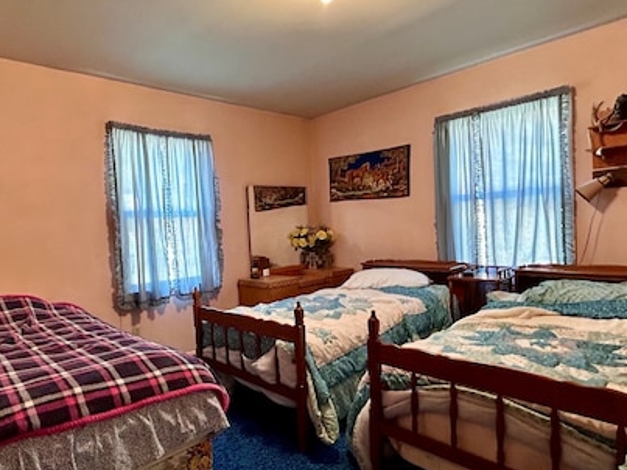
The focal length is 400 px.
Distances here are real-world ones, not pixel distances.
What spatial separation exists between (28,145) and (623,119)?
159 inches

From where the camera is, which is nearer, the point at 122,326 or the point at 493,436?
the point at 493,436

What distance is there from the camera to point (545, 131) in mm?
3341

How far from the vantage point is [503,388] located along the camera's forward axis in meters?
1.50

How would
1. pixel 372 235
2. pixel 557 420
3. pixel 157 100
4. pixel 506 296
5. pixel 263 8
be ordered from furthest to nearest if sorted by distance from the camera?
pixel 372 235
pixel 157 100
pixel 506 296
pixel 263 8
pixel 557 420

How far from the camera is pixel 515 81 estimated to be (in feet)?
11.4

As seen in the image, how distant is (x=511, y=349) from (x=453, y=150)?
2.25 meters

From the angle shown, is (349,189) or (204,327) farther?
(349,189)

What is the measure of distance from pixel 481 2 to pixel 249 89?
1943 mm

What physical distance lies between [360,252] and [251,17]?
2.73m

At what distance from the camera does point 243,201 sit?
4148mm

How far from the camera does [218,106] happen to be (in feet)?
13.0

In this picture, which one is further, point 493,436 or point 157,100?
point 157,100

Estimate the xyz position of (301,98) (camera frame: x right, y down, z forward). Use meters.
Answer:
(-0.17, -1.38, 4.18)

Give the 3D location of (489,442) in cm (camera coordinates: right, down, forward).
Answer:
(62, 76, 158)

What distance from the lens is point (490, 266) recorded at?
12.0 feet

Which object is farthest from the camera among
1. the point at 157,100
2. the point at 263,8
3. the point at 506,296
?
the point at 157,100

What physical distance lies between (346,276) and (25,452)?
3.58 m

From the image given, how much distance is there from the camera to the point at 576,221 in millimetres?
3285

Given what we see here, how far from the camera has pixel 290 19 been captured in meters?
2.52

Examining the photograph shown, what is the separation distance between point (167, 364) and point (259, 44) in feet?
7.36

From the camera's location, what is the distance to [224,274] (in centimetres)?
391

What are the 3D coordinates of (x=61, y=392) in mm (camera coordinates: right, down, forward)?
(-887, 554, 1286)
